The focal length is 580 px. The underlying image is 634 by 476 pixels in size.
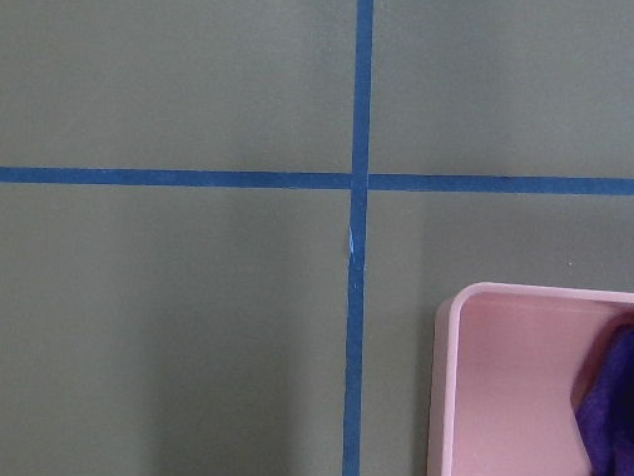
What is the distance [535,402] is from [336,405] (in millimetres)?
118

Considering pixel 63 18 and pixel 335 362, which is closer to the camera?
pixel 335 362

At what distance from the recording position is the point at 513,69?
0.360 meters

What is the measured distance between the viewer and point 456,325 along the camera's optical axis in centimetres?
25.1

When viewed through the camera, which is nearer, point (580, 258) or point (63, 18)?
point (580, 258)

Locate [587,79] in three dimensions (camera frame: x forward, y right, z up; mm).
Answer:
(357, 165, 97)

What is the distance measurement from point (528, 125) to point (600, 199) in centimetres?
6.2

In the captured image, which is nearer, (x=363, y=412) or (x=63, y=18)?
(x=363, y=412)

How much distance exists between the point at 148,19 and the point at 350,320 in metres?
0.233

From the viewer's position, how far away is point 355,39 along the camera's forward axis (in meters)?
0.367

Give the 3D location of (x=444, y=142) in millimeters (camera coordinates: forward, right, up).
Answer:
(360, 79, 59)

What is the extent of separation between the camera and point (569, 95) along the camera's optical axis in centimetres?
35.7

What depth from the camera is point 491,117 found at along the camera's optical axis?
1.177 ft

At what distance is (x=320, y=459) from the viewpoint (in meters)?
0.351

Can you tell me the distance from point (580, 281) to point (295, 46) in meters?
0.228

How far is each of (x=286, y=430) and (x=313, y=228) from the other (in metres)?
0.125

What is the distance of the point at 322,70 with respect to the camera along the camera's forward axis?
367mm

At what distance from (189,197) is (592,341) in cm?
25.9

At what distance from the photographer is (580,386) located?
343mm

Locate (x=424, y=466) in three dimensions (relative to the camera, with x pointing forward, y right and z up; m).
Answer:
(0.347, 0.064, -0.137)

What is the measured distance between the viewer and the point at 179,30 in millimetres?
374
